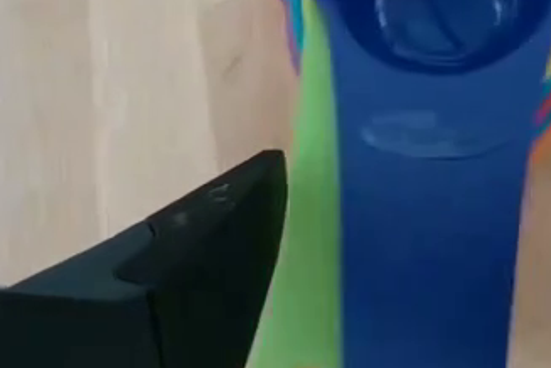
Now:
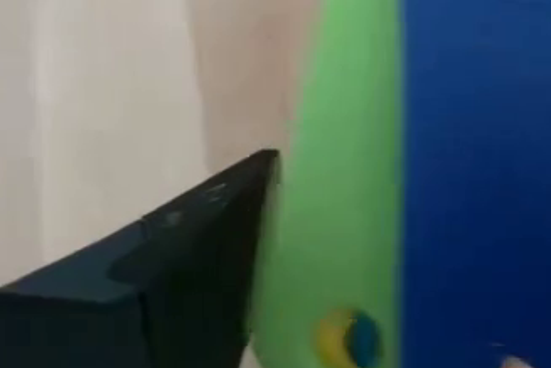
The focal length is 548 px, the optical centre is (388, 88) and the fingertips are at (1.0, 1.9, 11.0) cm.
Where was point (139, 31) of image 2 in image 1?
[176, 139]
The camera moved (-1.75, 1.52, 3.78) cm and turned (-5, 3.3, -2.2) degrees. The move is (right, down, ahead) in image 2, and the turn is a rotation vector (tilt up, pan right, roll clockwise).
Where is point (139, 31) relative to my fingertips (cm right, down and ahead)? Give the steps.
Same point in image 1: (176, 139)
Lens distortion: small
Corrected for the turn = (176, 139) rotated by (5, -3.3, 2.2) degrees = (139, 83)
Shift in y = 83 - 31 = 52 px
Pixels from centre = 83 - 88 = -5 px
Depth = (focal length × move down - pixels from centre × move ahead) / shift = (548 × 1.52 - (-5) × 3.78) / 52 = (832.96 - (-18.9)) / 52 = 851.86 / 52 = 16.4 cm
Right of the camera = (x - centre x) × depth / focal length = (139 - 388) × 16.4 / 548 = -7.5 cm
Down from the camera = (y - centre y) × depth / focal length = (31 - 88) × 16.4 / 548 = -1.7 cm
Offset = (right, down, depth) - fingertips = (-7.5, -1.7, 16.4) - (1.0, 1.9, 11.0) = (-8.5, -3.6, 5.4) cm
Between the fingers? no
